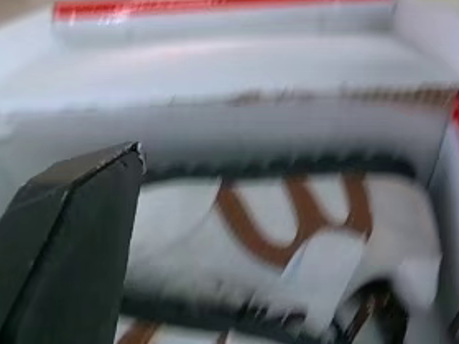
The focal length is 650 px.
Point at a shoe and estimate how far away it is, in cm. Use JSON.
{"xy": [292, 244], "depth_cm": 23.2}
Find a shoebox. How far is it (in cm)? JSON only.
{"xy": [295, 79], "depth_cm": 24.8}
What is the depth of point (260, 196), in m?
0.240
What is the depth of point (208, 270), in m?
0.231
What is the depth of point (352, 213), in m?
0.238
